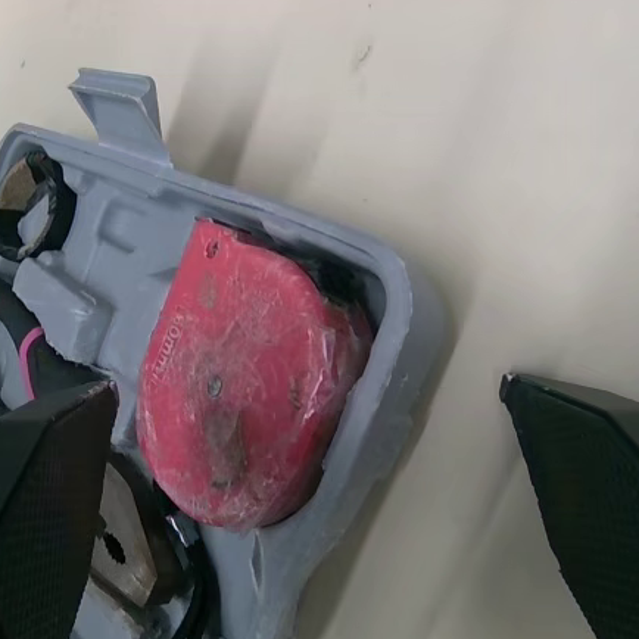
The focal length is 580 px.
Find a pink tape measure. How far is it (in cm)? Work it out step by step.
Location: (245, 376)
Edge pixels: (193, 516), (295, 254)
Span in pixels = sqrt((295 - 193)**2 + (516 - 254)**2) = 281 px
Real span ~ 5.4 cm
Depth = focal length * real span / span in pixels = 580 * 5.4 / 281 = 11.1 cm
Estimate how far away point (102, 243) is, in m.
0.172
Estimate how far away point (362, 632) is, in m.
0.112
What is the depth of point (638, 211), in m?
0.090
